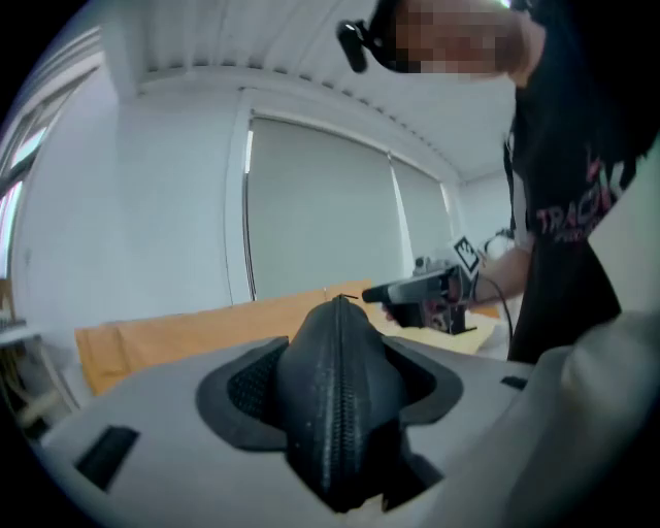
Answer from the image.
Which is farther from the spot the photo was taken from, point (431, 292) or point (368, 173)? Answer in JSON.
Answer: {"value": "point (368, 173)"}
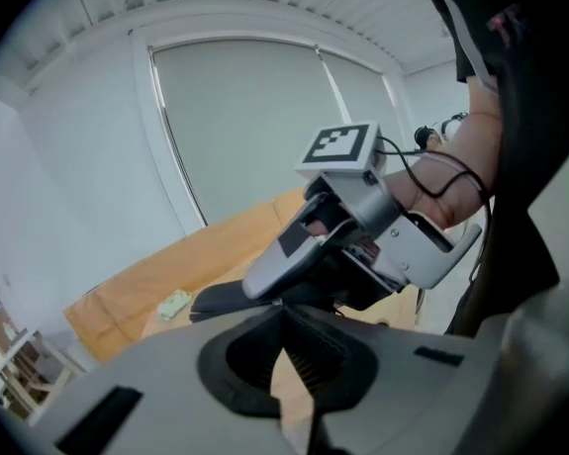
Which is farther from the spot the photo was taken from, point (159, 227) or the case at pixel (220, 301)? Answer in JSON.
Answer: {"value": "point (159, 227)"}
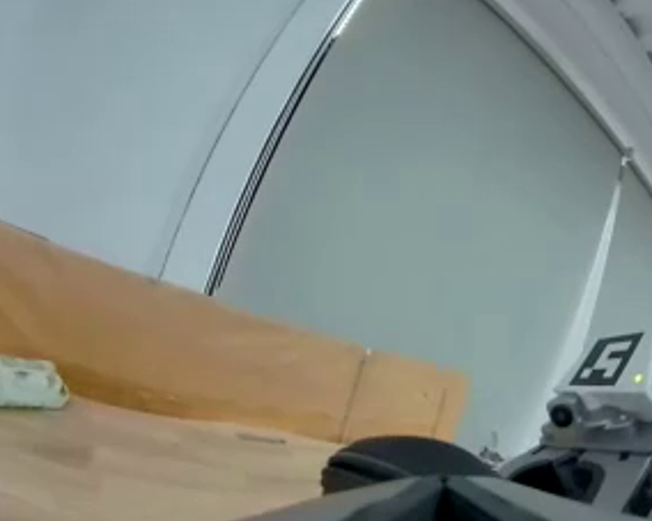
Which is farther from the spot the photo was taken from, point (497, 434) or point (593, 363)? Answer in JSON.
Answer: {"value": "point (497, 434)"}
